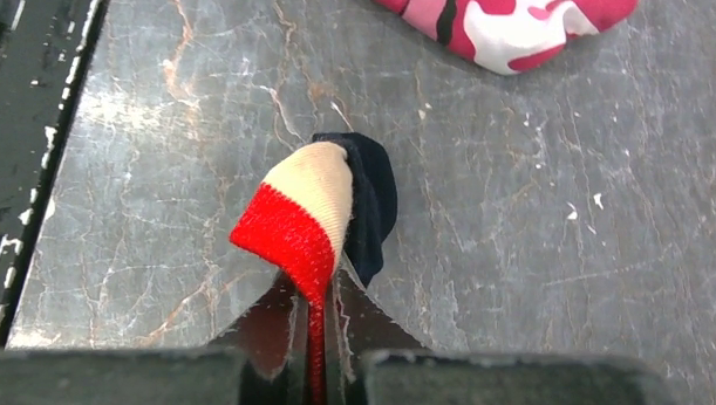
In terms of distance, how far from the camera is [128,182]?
0.938ft

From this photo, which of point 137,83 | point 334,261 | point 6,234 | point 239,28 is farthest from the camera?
point 239,28

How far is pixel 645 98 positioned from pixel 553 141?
9.1 cm

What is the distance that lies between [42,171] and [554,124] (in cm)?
33.6

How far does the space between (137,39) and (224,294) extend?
0.164 meters

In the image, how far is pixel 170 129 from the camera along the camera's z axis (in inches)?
11.70

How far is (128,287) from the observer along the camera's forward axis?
0.278m

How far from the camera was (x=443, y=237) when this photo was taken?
33.5cm

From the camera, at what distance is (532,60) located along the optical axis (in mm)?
335

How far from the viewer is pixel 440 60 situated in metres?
0.354

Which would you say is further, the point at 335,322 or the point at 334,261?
the point at 334,261

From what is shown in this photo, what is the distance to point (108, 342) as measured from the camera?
271 mm

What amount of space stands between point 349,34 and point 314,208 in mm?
251

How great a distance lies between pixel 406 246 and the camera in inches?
12.87

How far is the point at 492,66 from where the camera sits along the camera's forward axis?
0.347 m

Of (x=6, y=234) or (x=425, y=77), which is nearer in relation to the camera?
(x=6, y=234)

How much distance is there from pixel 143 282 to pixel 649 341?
340mm

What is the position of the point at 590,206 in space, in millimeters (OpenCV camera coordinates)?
(164, 3, 369)

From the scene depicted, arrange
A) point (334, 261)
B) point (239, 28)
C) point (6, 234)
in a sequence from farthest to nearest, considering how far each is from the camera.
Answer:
1. point (239, 28)
2. point (6, 234)
3. point (334, 261)

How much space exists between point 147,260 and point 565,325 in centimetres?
27.3

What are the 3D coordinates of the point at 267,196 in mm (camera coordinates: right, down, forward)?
(-21, -1, 114)

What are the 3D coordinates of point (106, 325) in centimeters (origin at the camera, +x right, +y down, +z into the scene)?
(-14.0, 6.9, 27.1)

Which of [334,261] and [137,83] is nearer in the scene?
[334,261]
